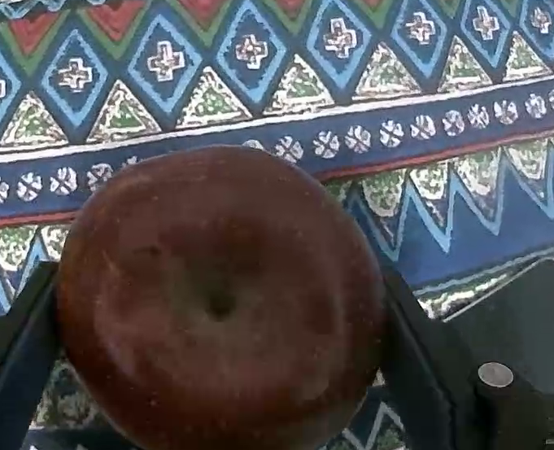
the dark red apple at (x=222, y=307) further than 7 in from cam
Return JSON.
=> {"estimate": false}
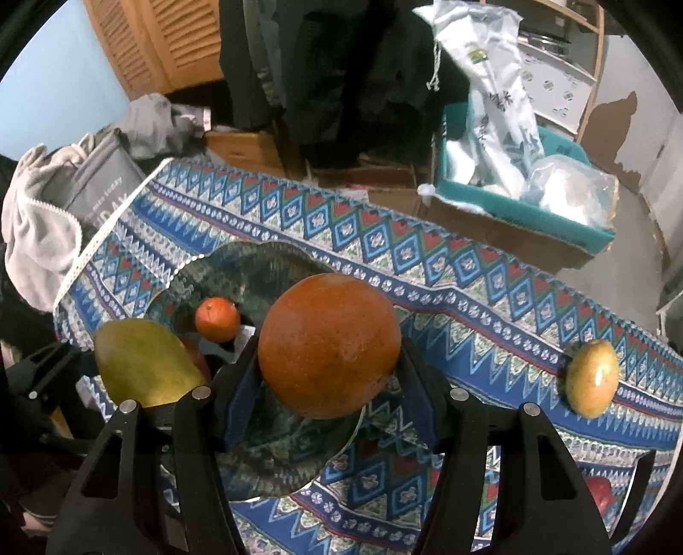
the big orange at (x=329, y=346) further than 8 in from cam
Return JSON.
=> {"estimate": false}
